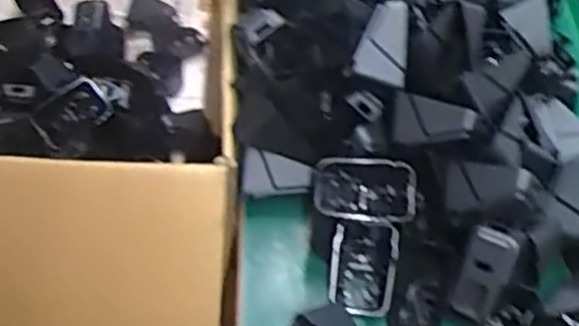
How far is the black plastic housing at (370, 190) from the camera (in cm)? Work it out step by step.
Edges: (311, 189), (416, 191)
Real size ~ 8.1 cm
Size in pixels = sqrt((416 - 311)**2 + (191 - 189)**2) = 105 px
Focal length ~ 660 px
Depth = focal length * real size / size in pixels = 660 * 8.1 / 105 = 50.9 cm
